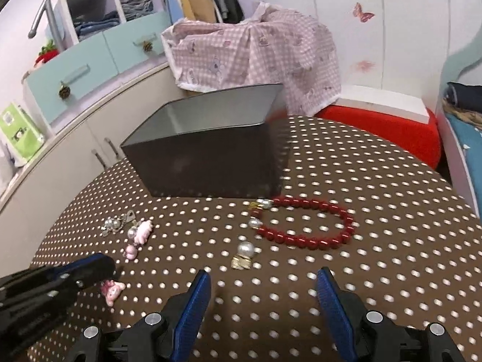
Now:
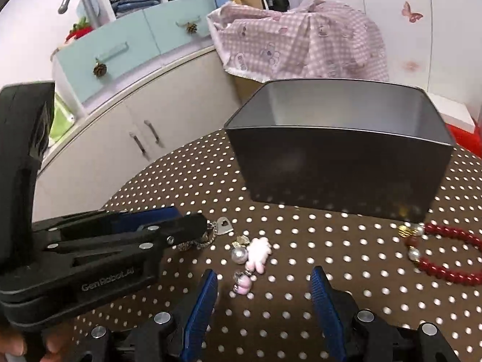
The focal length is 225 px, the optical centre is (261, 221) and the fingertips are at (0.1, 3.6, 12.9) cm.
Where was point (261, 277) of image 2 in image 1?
[144, 247]
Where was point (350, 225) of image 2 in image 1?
[210, 206]
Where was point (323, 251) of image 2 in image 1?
[185, 226]
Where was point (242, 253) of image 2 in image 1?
[133, 231]
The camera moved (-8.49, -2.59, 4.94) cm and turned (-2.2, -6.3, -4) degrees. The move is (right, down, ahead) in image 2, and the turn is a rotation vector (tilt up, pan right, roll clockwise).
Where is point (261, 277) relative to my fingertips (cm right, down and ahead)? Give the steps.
In image 1: (144, 247)
Lens distortion: too large to triangulate
Depth ≈ 14.2 cm
Right of the camera = (x − centre x) × depth / focal length = (261 − 261) × 14.2 / 225 = 0.0 cm
Down from the camera = (y − centre y) × depth / focal length = (277 − 221) × 14.2 / 225 = 3.5 cm
From the fingertips = (right, down, depth) − fingertips = (0.0, 3.5, 14.2) − (0.1, 3.6, 12.9) = (-0.1, -0.1, 1.3) cm
Between the fingers? maybe
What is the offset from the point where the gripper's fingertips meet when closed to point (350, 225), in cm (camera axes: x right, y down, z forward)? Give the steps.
In image 1: (210, 206)
Lens distortion: small
Without the rotation = (210, 206) rotated by (2.2, 6.3, 4) degrees = (237, 195)
Disparity in x = 237 − 350 = -113 px
Pixels from centre = 237 − 261 = -24 px
Depth = (focal length × move right − pixels from centre × move ahead) / disparity = (225 × (-8.49) − (-24) × 4.94) / (-113) = (-1910.25 − (-118.56)) / (-113) = -1791.69 / (-113) = 15.9 cm
Right of the camera ≈ 6.6 cm
Down from the camera ≈ 0.3 cm
From the fingertips = (right, down, depth) − fingertips = (6.6, 0.3, 15.9) − (0.1, 3.6, 12.9) = (6.5, -3.3, 3.0) cm
Between the fingers? no
